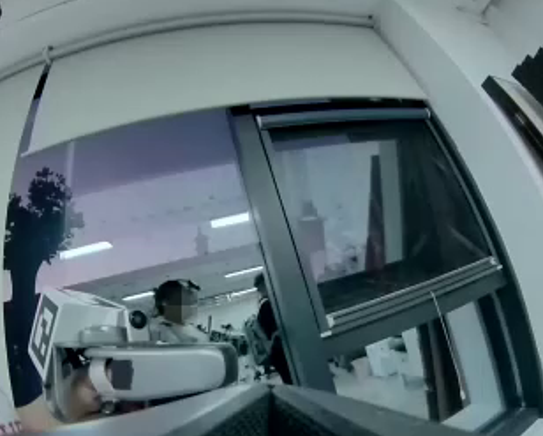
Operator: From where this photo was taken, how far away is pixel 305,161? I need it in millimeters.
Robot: 977 millimeters or so.
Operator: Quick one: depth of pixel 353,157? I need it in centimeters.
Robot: Close to 102.4 centimeters.
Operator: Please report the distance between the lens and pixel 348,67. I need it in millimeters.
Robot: Approximately 1144 millimeters.
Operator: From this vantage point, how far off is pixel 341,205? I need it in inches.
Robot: The camera is 36.6 inches from pixel 341,205.
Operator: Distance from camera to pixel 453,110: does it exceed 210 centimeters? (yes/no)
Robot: no
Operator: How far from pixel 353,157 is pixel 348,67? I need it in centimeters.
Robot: 47.1 centimeters
